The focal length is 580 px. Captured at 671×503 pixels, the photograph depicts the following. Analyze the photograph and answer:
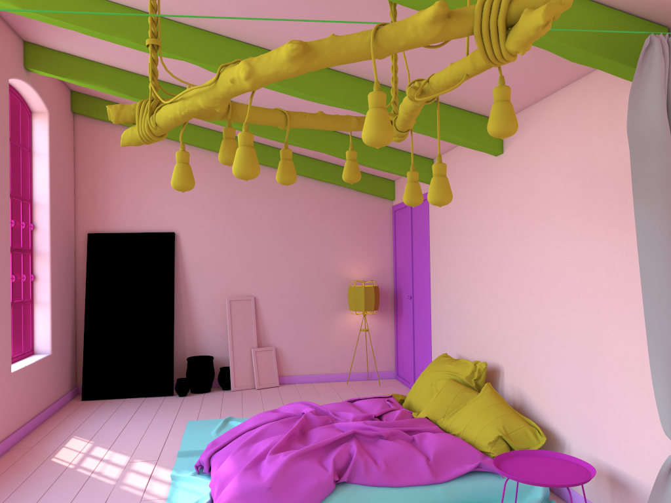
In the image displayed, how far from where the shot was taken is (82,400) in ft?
24.6

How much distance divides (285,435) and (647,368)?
2.47 m

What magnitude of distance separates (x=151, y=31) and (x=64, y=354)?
19.4 ft

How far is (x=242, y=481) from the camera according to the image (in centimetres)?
390

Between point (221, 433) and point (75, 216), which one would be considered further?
point (75, 216)

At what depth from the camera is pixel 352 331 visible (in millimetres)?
8562

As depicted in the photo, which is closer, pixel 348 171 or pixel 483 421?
pixel 348 171

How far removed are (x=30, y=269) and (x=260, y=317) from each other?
9.89 feet

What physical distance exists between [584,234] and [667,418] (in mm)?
1409

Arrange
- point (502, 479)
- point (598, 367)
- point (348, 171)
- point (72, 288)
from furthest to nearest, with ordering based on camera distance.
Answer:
point (72, 288) → point (502, 479) → point (598, 367) → point (348, 171)

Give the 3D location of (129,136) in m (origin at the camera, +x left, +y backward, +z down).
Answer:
(0.94, -2.66, -0.56)

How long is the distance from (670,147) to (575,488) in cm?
248

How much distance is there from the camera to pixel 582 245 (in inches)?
154

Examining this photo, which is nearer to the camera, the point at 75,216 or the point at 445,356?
the point at 445,356

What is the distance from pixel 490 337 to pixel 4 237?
4.69m

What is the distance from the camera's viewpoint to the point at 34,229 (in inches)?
271

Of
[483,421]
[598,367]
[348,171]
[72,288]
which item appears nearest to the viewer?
[348,171]

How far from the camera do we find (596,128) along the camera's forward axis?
3.73m

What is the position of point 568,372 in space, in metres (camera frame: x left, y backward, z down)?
(-1.64, -4.09, 0.81)

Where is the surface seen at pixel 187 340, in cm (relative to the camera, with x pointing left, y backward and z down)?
(209, -817, 115)

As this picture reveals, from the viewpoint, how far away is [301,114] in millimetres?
2843

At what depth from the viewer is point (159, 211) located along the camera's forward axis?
813 cm

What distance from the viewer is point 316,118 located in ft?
9.44
